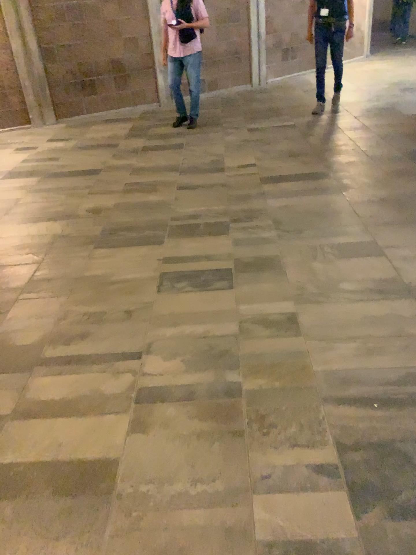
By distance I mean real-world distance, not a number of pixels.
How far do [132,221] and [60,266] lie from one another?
0.76m

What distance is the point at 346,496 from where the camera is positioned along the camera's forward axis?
147 cm

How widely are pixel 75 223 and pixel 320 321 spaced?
7.11 feet

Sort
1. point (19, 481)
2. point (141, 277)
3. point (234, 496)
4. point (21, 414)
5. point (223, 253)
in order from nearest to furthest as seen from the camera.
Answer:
1. point (234, 496)
2. point (19, 481)
3. point (21, 414)
4. point (141, 277)
5. point (223, 253)

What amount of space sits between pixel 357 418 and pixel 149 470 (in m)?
0.78

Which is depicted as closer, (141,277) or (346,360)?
(346,360)

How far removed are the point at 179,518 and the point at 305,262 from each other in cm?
171

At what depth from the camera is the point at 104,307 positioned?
2537 mm

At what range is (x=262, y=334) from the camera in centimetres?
223

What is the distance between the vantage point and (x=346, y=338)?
2137 mm

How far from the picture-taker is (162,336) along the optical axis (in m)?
2.28

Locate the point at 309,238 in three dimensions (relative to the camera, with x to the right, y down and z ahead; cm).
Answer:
(68, -22, 306)

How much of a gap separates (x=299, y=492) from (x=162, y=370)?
31.4 inches

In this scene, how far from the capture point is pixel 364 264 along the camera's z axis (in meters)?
2.71

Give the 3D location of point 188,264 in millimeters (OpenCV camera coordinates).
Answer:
(-116, -44, 2889)

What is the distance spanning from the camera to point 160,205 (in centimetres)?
379

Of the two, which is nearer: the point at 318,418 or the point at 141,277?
the point at 318,418

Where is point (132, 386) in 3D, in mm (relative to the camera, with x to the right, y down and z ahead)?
(-322, 492, 1986)

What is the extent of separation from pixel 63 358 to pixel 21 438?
1.54 feet

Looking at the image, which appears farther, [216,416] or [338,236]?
[338,236]

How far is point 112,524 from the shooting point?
56.9 inches

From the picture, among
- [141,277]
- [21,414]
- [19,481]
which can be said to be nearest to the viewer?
[19,481]

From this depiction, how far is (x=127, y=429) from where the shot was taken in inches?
70.0
